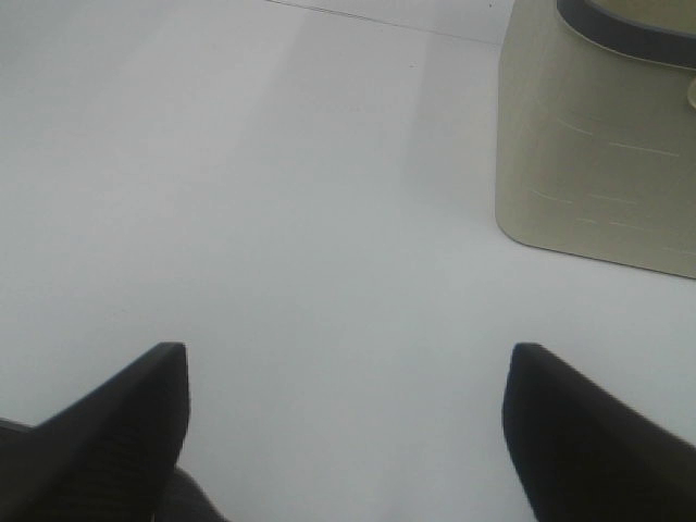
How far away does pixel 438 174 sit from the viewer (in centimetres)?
51.2

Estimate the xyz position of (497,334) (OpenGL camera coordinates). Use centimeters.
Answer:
(11.1, -6.9, -40.8)

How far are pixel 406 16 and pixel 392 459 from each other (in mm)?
547

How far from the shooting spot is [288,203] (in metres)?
0.471

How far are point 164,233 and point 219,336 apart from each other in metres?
0.107

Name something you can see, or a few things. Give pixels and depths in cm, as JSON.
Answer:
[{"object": "beige bin", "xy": [598, 153], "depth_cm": 37.7}]

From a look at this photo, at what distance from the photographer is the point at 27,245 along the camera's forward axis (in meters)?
0.420

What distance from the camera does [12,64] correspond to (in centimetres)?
55.9

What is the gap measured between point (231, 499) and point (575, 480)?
276 millimetres

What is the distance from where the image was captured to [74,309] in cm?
38.8

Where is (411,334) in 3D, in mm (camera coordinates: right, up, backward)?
(47, -68, -400)

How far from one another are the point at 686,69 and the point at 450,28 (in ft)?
1.331

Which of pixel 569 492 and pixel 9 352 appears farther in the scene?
pixel 9 352

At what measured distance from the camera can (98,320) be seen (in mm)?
384

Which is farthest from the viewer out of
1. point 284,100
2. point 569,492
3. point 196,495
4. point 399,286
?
point 284,100

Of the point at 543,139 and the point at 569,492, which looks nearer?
the point at 569,492

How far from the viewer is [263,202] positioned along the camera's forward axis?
0.470 metres

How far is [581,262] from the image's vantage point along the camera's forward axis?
46.0cm
